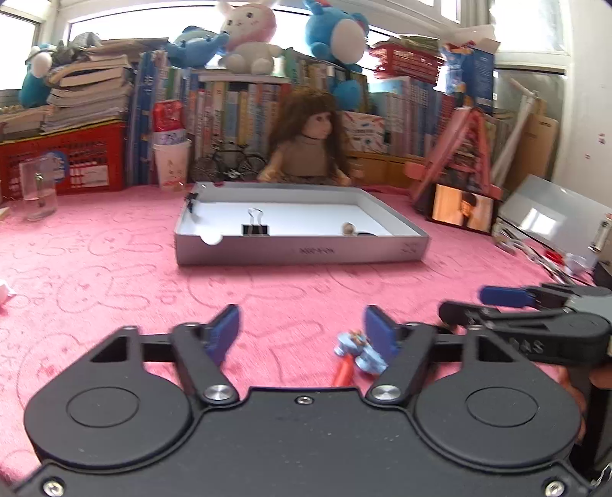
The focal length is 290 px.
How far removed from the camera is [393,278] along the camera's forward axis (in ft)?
1.006

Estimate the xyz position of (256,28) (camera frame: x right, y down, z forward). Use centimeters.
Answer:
(-11.8, -52.5, 55.4)

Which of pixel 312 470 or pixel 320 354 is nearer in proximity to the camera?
pixel 312 470

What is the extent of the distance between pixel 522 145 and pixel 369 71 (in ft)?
1.761

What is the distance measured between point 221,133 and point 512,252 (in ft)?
2.129

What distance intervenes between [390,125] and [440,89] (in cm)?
29.7

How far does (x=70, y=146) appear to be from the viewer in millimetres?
433

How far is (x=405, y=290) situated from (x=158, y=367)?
24.4 centimetres

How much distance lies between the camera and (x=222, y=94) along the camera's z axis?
559 millimetres

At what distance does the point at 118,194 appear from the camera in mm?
486

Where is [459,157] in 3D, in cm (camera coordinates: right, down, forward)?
(32.3, -17.4, 51.5)

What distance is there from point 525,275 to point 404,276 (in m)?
0.228

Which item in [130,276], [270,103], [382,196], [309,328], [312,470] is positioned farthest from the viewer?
[382,196]

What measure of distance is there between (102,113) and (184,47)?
24.2cm

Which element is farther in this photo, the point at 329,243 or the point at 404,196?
the point at 404,196

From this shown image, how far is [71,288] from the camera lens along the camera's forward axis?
0.675 ft

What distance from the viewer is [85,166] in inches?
18.24

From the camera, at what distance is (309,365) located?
18.4cm

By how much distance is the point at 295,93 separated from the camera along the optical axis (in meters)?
0.504

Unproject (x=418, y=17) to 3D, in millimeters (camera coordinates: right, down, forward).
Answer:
(382, -750, 680)

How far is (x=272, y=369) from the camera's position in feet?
0.578

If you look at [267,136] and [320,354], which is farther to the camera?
[267,136]

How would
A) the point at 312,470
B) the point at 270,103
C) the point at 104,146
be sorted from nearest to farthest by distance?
1. the point at 312,470
2. the point at 104,146
3. the point at 270,103
